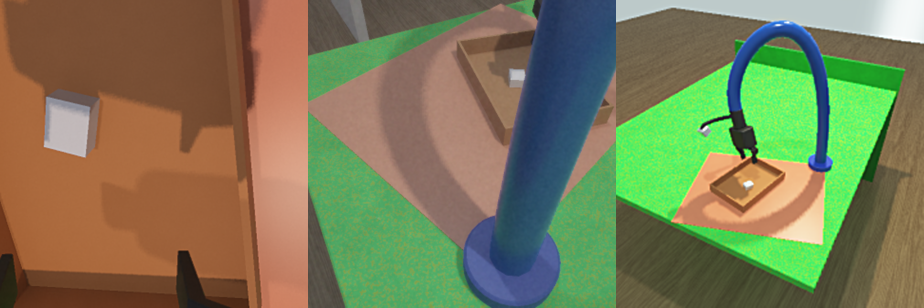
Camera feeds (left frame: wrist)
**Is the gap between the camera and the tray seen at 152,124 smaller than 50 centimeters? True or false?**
true

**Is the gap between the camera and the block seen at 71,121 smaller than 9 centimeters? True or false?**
false

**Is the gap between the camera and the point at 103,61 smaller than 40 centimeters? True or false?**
true

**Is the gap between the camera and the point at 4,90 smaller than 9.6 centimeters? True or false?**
false

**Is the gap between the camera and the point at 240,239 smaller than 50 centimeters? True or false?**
true

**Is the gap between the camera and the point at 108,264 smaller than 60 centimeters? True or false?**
true

